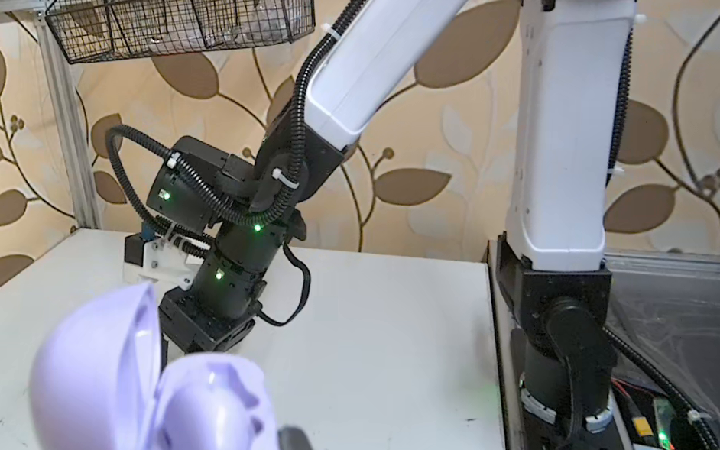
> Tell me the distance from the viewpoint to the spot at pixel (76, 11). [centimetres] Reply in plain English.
The spot at pixel (76, 11) lies at roughly 73.6 cm from the camera.
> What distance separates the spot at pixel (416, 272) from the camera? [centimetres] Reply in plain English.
The spot at pixel (416, 272) lies at roughly 76.0 cm from the camera.
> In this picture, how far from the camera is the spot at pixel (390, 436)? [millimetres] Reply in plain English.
From where the picture was taken, the spot at pixel (390, 436) is about 509 mm away.
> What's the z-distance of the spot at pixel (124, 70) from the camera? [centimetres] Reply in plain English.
The distance between the lens and the spot at pixel (124, 70) is 82.6 cm.
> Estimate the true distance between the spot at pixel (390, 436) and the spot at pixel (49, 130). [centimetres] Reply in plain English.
A string stretched from the spot at pixel (390, 436) to the spot at pixel (49, 130) would measure 75.7 cm.
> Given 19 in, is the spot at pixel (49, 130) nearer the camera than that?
no
